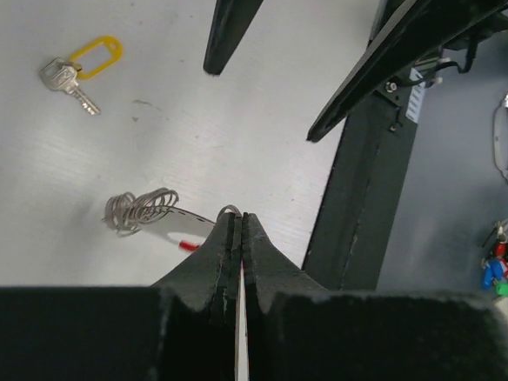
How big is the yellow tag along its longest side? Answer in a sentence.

It comes to about 1.5in.

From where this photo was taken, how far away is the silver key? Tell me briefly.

About 11.8in from the camera.

